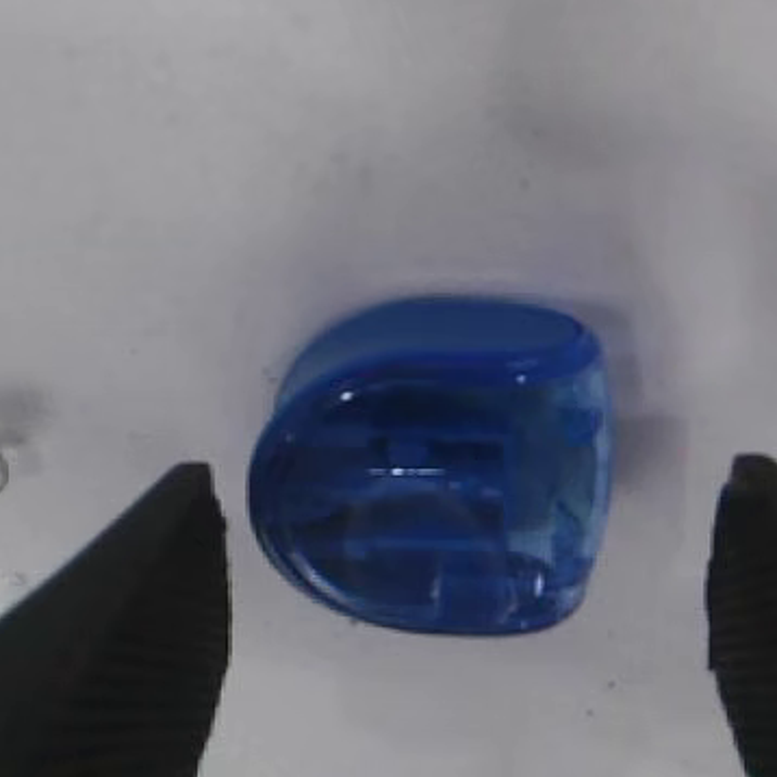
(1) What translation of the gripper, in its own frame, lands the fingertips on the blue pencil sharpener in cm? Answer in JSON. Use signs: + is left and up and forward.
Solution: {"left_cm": 0.3, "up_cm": 0.5, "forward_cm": -0.2}
